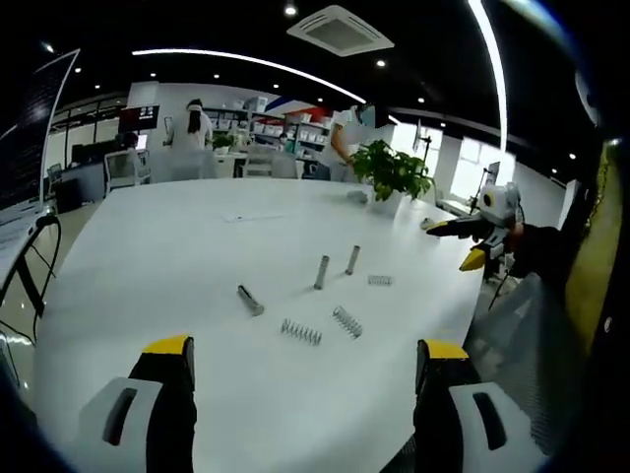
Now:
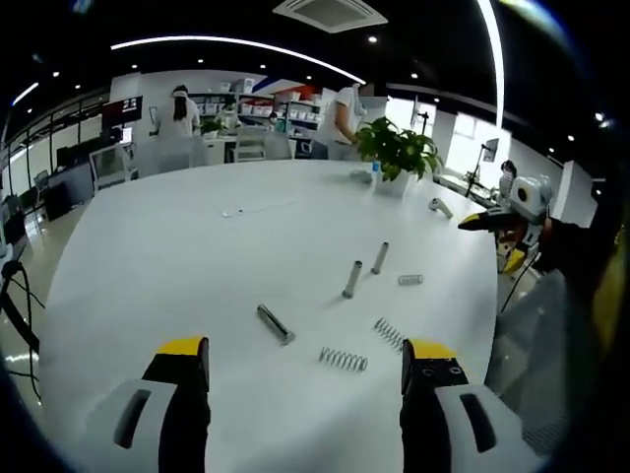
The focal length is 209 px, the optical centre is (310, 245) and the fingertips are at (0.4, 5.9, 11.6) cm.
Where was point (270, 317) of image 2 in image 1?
[247, 294]
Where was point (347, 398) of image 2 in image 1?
[300, 362]
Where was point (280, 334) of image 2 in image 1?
[252, 307]
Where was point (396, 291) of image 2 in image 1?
[365, 288]
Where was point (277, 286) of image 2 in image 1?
[259, 275]
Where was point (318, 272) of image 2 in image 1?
[296, 268]
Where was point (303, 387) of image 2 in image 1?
[264, 348]
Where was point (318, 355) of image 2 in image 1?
[281, 325]
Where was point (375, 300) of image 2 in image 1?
[344, 294]
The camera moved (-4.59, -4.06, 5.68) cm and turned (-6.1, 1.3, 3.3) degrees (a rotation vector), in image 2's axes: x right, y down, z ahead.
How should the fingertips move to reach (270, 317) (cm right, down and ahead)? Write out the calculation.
Same point in image 1: (247, 294)
Lens distortion: small
Without the rotation = (247, 294) rotated by (6.1, -1.3, -3.3) degrees = (245, 275)
Disparity in y = 275 - 317 = -42 px
Pixels from centre = 275 - 245 = 30 px
Depth = (focal length * move down - pixels from centre * move ahead) / disparity = (209 * (-4.06) - 30 * 5.68) / (-42) = (-848.54 - 170.4) / (-42) = -1018.94 / (-42) = 24.3 cm
Right of the camera ≈ -5.0 cm
Down from the camera ≈ 8.8 cm
Offset = (right, down, depth) - fingertips = (-5.0, 8.8, 24.3) - (0.4, 5.9, 11.6) = (-5.4, 2.9, 12.7) cm
Between the fingers? no
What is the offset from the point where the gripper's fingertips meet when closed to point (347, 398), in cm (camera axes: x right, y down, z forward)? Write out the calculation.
Same point in image 1: (300, 362)
Lens distortion: too large to triangulate
Depth ≈ 16.4 cm
Right of the camera ≈ 3.7 cm
Down from the camera ≈ 15.1 cm
Offset = (right, down, depth) - fingertips = (3.7, 15.1, 16.4) - (0.4, 5.9, 11.6) = (3.3, 9.2, 4.8) cm
Between the fingers? no
